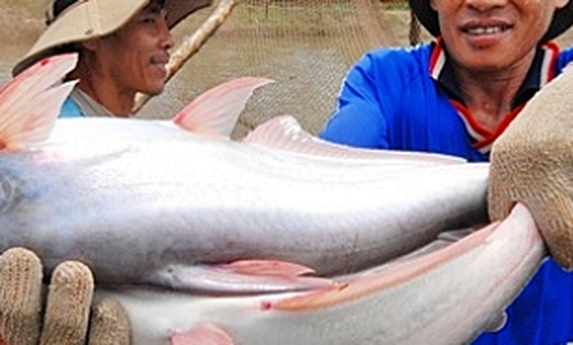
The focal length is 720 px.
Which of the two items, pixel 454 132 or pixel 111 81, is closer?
pixel 454 132

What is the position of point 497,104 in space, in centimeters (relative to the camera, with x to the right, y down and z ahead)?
(52, -17, 174)

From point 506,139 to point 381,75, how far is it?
0.53 m

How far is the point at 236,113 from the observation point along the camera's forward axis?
1.56m

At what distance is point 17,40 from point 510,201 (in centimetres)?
787

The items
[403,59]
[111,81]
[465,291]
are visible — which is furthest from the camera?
[111,81]

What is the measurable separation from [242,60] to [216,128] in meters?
3.93

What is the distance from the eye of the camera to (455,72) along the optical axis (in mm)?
1720

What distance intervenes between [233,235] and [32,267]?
1.17ft

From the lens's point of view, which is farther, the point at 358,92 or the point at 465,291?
the point at 358,92

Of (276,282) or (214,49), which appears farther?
(214,49)

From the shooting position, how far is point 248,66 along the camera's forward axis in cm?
536

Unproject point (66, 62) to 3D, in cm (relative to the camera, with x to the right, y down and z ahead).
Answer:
(-43, -22, 141)

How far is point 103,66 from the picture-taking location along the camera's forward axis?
263 centimetres

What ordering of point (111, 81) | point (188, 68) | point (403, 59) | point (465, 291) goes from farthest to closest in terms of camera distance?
1. point (188, 68)
2. point (111, 81)
3. point (403, 59)
4. point (465, 291)

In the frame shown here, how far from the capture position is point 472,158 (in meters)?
1.71

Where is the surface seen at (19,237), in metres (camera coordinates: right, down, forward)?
(-0.48, 0.12, 1.32)

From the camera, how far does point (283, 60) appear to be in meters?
5.28

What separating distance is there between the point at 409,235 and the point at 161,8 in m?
1.62

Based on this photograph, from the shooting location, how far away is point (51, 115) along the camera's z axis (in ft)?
4.49

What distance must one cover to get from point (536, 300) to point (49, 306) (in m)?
1.05

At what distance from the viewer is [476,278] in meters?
1.20

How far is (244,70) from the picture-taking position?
5410 mm
